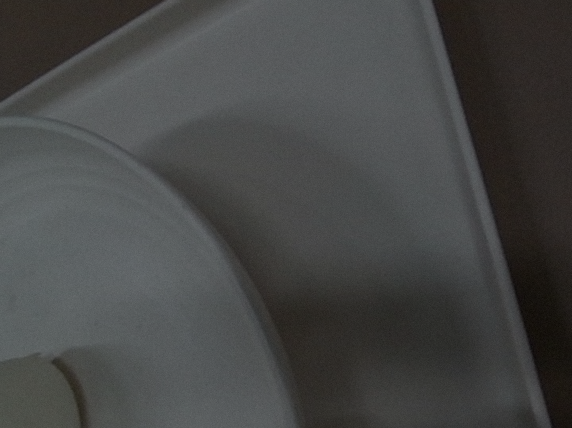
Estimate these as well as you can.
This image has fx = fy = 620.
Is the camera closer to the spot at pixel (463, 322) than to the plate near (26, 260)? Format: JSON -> {"result": true}
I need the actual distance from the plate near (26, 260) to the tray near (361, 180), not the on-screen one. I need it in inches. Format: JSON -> {"result_in": 4.3}
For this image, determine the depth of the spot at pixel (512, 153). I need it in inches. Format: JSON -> {"result_in": 6.5}
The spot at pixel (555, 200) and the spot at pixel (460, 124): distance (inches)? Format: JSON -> {"result_in": 1.3}
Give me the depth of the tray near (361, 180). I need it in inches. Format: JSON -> {"result_in": 7.4}
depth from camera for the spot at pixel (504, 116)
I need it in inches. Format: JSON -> {"result_in": 6.6}
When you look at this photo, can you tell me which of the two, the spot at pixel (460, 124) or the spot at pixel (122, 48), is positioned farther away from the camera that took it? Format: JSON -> {"result": "spot at pixel (122, 48)"}
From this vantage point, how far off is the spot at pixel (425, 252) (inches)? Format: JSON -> {"result_in": 6.9}
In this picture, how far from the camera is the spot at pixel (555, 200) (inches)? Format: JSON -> {"result_in": 6.3}
